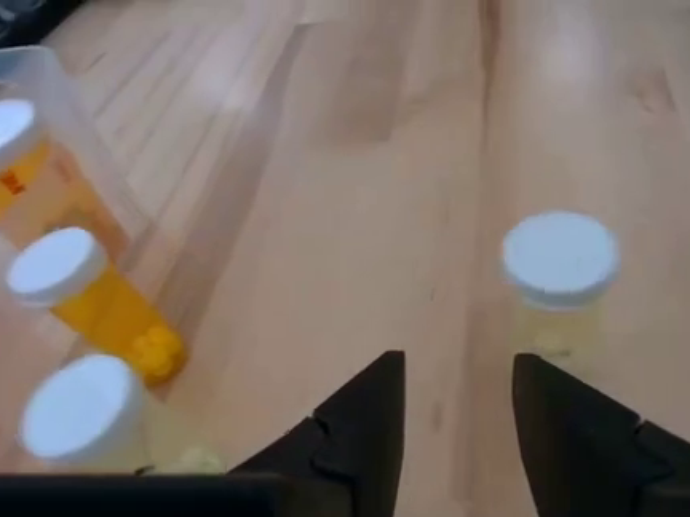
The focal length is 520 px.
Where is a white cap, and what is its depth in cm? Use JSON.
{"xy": [561, 249], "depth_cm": 12.2}
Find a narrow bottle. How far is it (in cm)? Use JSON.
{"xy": [99, 428], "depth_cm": 11.5}
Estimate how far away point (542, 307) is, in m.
0.120
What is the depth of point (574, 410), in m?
0.077
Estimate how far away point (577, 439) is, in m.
0.074
